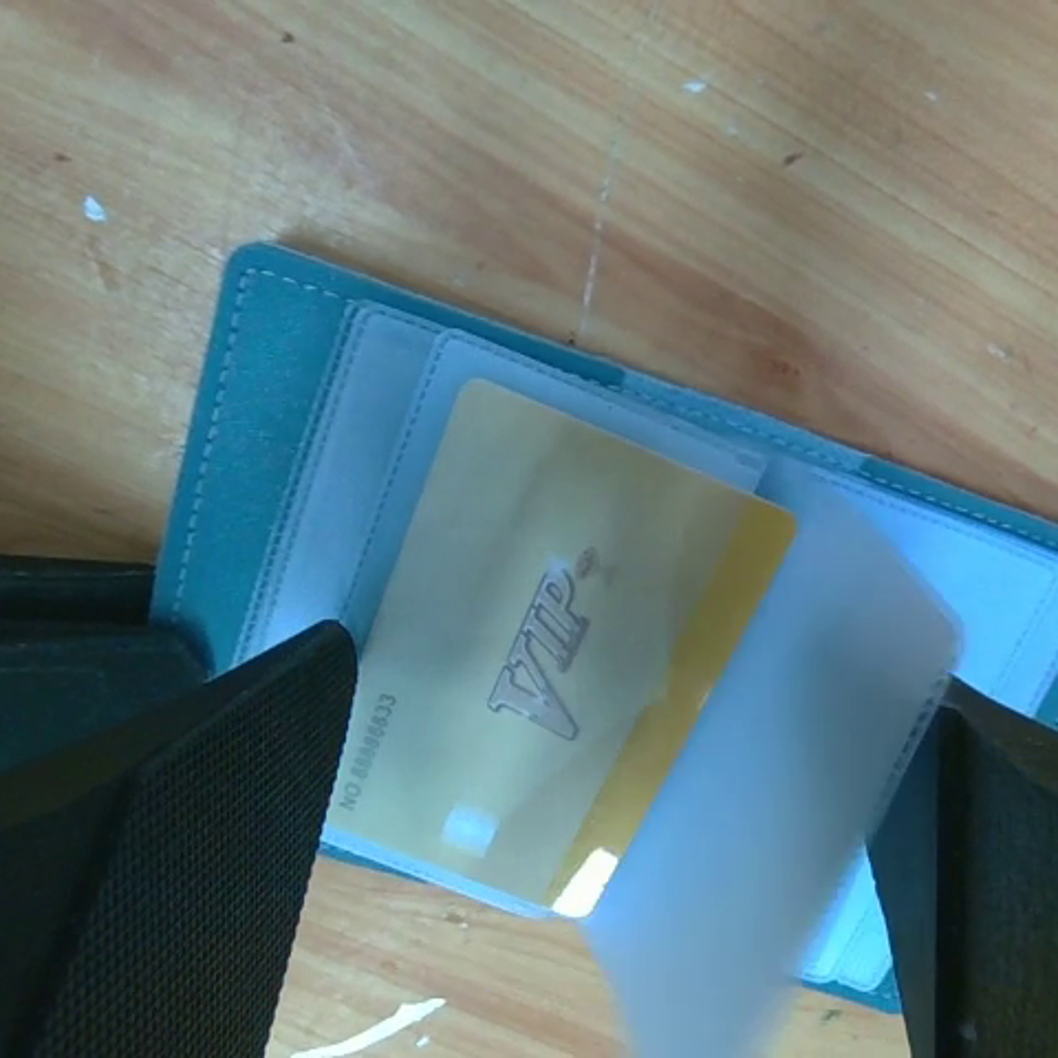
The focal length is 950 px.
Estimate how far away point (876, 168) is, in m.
0.143
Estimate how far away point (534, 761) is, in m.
0.150
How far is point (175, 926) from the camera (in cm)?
9.2
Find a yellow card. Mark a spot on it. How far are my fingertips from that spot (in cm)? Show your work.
Where the fingertips would meet: pixel (596, 648), depth ≈ 14.9 cm
Yellow card: pixel (587, 560), depth ≈ 14.2 cm
Forward = object depth - fingertip depth = 14.2 - 14.9 = -0.7 cm
Right of the fingertips ≈ -0.1 cm
Down from the fingertips ≈ -1.4 cm
Distance = √(forward² + right² + down²) = √((-0.7)² + (-0.1)² + (-1.4)²) = 1.6 cm
